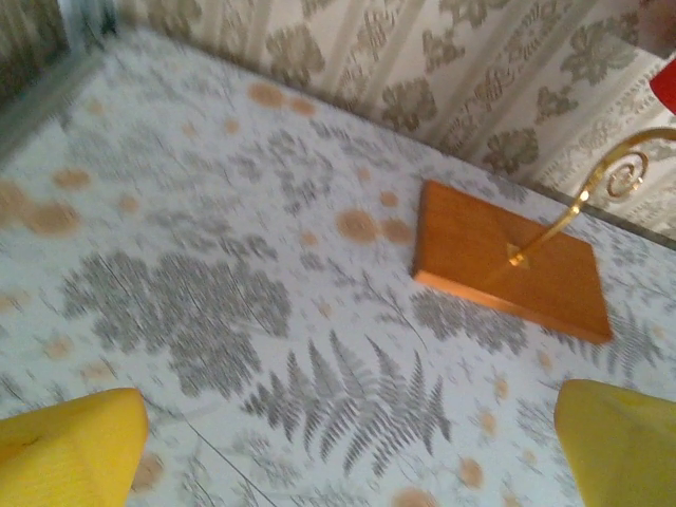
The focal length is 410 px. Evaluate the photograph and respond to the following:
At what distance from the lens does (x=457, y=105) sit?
1.540ft

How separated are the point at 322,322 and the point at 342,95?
286 mm

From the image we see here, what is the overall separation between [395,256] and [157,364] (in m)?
0.219

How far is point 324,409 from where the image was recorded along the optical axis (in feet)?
0.952

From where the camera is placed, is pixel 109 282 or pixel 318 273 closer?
pixel 109 282

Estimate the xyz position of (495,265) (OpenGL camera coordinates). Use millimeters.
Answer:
(151, -11, -401)

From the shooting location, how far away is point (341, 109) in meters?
0.495

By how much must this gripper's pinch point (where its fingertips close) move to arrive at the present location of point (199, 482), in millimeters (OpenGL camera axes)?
(-87, -102, -150)

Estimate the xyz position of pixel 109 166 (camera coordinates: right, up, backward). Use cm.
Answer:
(-19.1, 7.2, -33.5)

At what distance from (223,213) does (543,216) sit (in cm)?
37.4

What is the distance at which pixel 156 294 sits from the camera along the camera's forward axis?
0.964 ft

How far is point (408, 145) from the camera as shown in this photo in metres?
0.478

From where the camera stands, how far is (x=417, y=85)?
1.504 feet

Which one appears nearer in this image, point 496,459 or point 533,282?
point 496,459

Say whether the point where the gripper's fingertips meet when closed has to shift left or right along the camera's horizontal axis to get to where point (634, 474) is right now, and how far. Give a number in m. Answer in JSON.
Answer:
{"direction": "right", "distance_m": 0.048}

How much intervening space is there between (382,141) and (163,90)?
23.4cm

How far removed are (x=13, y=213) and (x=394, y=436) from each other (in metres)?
0.316

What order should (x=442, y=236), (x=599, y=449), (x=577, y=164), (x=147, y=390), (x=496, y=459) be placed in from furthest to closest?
(x=577, y=164)
(x=442, y=236)
(x=496, y=459)
(x=147, y=390)
(x=599, y=449)

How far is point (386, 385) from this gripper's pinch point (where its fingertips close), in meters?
0.233

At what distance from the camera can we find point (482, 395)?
13.30 inches

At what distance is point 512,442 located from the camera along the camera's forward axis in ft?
1.066

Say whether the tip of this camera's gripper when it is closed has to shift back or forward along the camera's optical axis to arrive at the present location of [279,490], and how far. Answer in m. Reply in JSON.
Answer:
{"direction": "forward", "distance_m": 0.161}

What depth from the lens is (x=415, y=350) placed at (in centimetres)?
34.0

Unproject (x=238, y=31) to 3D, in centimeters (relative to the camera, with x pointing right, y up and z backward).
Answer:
(-11.2, 24.1, -44.1)

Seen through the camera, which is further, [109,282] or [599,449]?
[109,282]

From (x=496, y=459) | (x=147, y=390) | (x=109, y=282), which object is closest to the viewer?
(x=147, y=390)

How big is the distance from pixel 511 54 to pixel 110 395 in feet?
1.522
